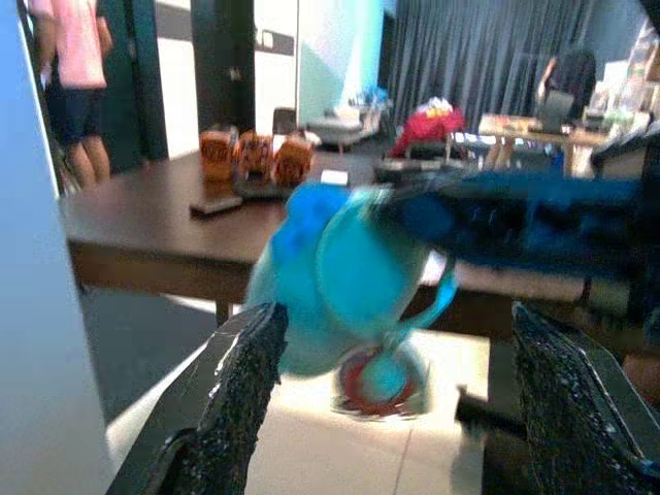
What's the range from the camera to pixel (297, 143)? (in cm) 75.4 cm
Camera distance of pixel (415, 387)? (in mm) 143 mm
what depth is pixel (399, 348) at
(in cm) 14.3 cm
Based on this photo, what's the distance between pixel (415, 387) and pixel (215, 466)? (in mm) 88 mm
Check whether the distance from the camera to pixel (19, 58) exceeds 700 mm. no
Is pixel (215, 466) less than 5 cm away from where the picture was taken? no
